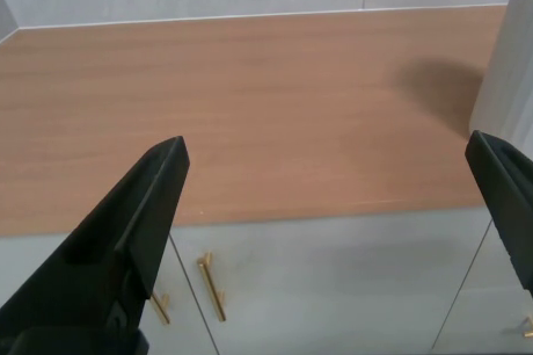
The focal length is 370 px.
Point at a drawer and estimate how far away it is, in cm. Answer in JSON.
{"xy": [340, 285], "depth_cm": 53.2}
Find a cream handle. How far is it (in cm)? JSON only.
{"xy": [205, 261], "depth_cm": 44.2}
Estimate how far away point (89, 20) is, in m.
0.797
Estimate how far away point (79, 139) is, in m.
0.478
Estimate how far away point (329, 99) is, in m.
0.555
